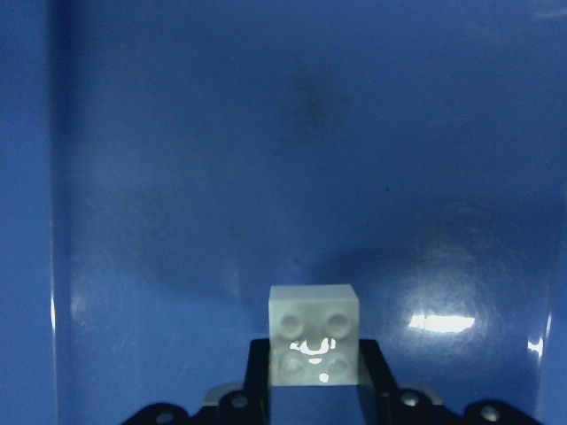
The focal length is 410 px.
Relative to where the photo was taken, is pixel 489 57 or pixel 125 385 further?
pixel 125 385

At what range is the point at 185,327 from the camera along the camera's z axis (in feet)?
0.61

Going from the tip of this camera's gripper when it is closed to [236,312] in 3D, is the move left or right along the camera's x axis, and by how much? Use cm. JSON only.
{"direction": "left", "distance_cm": 3.5}

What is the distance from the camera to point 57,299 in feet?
0.60

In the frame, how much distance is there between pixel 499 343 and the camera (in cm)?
17.9

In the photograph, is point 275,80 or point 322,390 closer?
point 322,390

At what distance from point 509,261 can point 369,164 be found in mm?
73

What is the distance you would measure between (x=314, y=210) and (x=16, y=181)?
0.396ft

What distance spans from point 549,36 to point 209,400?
0.18m

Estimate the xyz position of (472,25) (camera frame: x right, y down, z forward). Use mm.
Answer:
(75, -76, 164)

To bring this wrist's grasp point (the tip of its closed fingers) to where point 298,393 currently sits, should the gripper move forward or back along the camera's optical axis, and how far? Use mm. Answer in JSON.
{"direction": "back", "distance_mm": 46}

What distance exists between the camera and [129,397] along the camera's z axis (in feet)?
0.62

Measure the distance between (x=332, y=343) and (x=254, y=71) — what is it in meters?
0.11

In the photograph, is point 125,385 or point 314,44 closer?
point 314,44

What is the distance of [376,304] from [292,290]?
0.05m

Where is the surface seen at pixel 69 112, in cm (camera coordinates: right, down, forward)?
(-9.2, -4.4, 17.5)

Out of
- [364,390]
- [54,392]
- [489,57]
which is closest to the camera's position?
[364,390]

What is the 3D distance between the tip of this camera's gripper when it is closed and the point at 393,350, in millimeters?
41

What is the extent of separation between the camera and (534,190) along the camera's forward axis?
0.17m

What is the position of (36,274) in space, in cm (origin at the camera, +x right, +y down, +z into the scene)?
(-10.7, 2.6, 17.6)

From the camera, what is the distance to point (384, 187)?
17.3 centimetres

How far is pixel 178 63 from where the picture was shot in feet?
0.56

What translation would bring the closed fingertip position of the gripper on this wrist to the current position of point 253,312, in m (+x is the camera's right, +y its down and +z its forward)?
(-0.027, -0.014, 0.022)

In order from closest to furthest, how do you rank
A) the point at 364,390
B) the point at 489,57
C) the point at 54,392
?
the point at 364,390
the point at 489,57
the point at 54,392

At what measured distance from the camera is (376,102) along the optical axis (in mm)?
169

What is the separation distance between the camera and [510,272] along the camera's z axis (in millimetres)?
175
